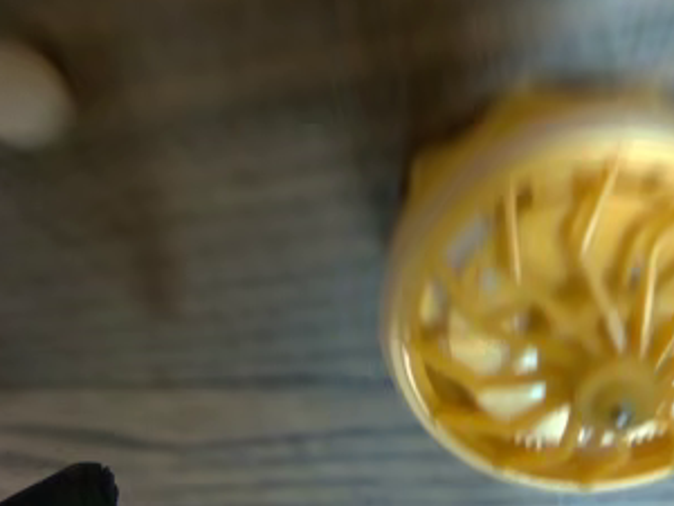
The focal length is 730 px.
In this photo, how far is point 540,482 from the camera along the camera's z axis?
0.096 metres

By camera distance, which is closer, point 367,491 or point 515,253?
point 515,253

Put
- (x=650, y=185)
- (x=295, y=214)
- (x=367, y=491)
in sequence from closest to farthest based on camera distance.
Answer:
(x=650, y=185) → (x=295, y=214) → (x=367, y=491)

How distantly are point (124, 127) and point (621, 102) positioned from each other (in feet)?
0.222

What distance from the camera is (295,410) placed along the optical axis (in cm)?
12.6

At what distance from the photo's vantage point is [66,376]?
0.426 ft

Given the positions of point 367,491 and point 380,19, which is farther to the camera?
point 367,491

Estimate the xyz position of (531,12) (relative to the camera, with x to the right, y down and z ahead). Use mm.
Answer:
(25, -31, 89)

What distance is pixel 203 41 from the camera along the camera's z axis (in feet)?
0.325

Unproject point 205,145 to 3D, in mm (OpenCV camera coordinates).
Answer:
(-18, -15, 106)

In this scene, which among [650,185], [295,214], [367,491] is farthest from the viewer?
[367,491]

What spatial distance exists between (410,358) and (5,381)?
0.076 metres

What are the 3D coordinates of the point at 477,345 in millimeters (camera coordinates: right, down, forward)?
(17, 11, 88)

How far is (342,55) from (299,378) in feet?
0.176

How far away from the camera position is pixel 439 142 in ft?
0.327

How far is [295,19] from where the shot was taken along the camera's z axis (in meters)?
0.095

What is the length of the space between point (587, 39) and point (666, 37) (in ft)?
0.033

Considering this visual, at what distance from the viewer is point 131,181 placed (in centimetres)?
11.0

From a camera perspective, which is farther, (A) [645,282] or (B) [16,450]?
(B) [16,450]

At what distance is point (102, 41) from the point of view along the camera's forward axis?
101 millimetres

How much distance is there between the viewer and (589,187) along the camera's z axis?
7.5cm

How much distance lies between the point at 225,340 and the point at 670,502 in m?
0.083
